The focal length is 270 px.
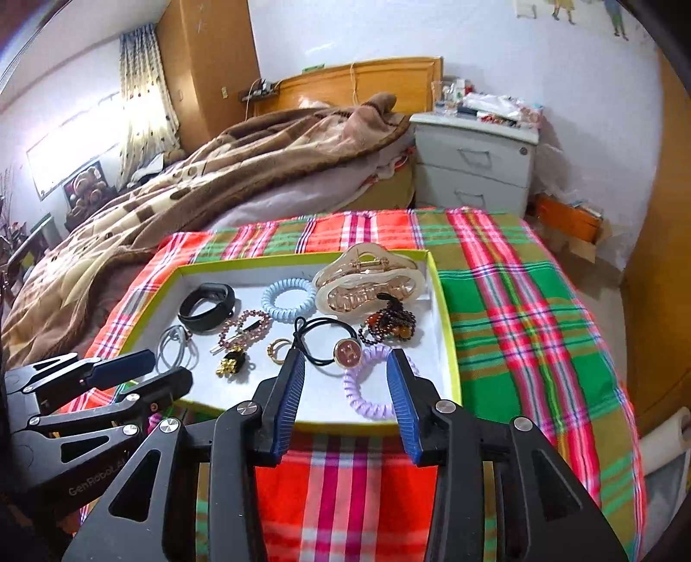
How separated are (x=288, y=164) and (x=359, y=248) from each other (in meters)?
0.475

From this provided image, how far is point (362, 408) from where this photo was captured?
159 mm

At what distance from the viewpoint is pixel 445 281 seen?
240mm

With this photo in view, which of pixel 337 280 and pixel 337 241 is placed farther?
pixel 337 241

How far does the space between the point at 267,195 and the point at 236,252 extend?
26.6 cm

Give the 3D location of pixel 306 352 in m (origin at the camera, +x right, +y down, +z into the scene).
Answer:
(-0.028, 0.046, 0.196)

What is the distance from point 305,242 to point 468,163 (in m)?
0.639

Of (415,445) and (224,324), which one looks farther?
(224,324)

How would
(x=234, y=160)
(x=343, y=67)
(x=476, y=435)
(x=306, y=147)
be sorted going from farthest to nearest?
1. (x=343, y=67)
2. (x=234, y=160)
3. (x=306, y=147)
4. (x=476, y=435)

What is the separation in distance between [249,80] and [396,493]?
90.51 inches

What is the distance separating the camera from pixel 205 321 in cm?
21.9

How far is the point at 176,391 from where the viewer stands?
12.3cm

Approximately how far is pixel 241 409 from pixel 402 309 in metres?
0.143

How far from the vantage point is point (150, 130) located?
1584mm

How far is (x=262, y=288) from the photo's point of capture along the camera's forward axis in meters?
0.262

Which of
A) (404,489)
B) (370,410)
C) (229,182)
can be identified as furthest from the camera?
(229,182)

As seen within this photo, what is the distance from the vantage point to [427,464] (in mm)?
65

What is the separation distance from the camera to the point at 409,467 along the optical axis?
128 mm

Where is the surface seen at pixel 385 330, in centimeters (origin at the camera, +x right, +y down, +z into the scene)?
(3.1, 2.9, 19.0)

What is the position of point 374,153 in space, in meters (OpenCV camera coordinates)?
(0.085, -0.381, 0.671)

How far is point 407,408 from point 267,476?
4.46 inches

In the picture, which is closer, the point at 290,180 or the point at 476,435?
the point at 476,435

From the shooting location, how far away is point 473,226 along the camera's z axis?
0.987 ft
